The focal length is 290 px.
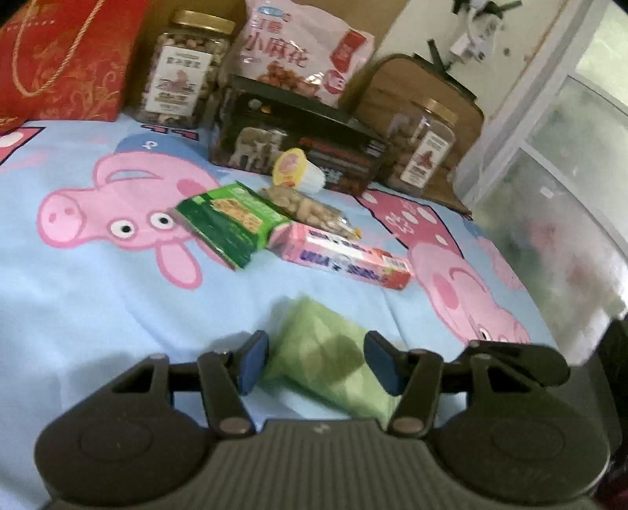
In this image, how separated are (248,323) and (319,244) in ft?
0.263

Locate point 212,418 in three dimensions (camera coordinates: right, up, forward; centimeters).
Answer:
(-2.7, -3.6, 6.1)

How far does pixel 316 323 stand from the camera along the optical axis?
15.8 centimetres

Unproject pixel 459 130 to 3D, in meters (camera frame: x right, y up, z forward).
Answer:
(0.328, 0.333, 0.586)

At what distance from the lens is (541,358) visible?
0.536 ft

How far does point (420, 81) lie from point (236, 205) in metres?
0.486

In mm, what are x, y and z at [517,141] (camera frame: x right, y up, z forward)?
(490, 320, 558)

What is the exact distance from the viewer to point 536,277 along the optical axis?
1.800 ft

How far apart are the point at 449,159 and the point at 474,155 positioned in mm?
87

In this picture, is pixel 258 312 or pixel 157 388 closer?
pixel 157 388

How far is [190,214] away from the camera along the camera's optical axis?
0.185 meters

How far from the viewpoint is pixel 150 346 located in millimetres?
121

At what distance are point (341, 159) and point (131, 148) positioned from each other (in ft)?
0.748

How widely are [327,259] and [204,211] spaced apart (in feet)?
0.313

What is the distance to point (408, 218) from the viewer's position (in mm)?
393

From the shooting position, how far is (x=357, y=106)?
48.3cm

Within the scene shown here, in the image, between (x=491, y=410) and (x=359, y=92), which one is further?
(x=359, y=92)

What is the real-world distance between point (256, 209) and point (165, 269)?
0.084 metres

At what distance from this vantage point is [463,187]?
2.271 ft

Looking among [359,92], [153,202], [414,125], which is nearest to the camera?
[153,202]

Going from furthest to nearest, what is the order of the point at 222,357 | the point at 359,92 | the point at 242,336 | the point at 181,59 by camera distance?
the point at 359,92
the point at 181,59
the point at 242,336
the point at 222,357

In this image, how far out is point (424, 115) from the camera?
1.272ft

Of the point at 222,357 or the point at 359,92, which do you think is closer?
the point at 222,357
